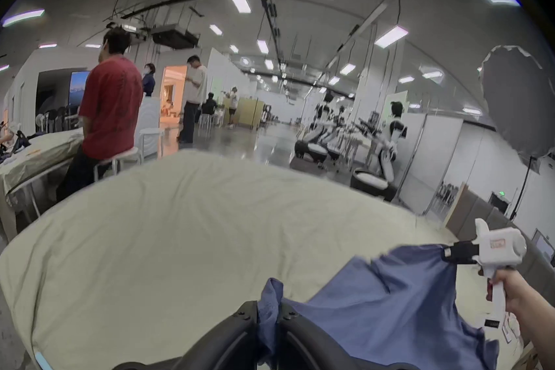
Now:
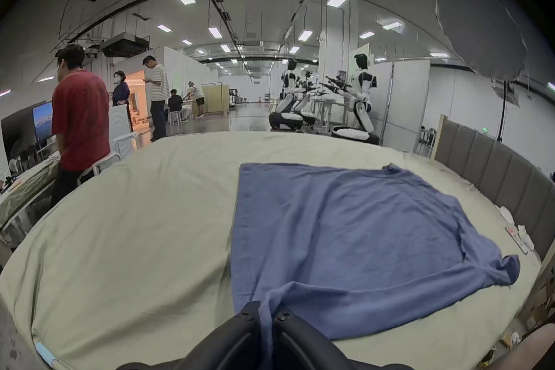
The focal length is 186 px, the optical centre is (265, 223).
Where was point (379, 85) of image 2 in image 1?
[408, 136]
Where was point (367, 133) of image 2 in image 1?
[386, 183]
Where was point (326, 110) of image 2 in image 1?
[351, 149]
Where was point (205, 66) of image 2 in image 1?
[246, 77]
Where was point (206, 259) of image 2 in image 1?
[200, 328]
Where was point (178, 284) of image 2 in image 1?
[172, 347]
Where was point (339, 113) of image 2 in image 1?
[363, 154]
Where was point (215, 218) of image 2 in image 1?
[216, 283]
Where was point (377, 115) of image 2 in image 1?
[400, 165]
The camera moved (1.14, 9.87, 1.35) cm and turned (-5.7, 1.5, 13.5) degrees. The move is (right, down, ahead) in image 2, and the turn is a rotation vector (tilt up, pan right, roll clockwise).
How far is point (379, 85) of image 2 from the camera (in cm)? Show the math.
In image 1: (408, 136)
Lens distortion: too large to triangulate
Estimated depth ≈ 258.8 cm
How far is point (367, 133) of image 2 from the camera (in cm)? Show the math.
In image 1: (386, 183)
Lens distortion: too large to triangulate
Estimated depth ≈ 226.2 cm
